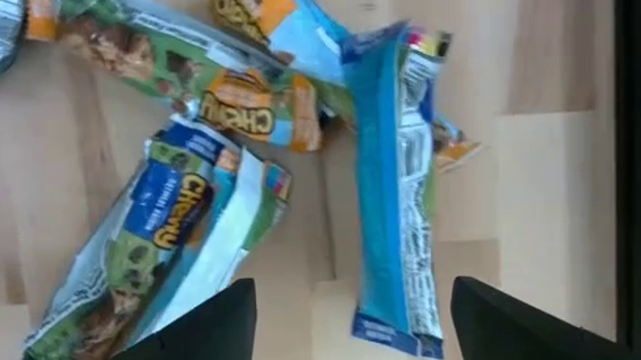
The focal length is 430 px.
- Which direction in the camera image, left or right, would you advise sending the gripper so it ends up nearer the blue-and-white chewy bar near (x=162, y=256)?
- Left
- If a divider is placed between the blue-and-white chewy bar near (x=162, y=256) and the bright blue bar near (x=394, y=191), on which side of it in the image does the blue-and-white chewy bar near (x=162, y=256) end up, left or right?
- Left
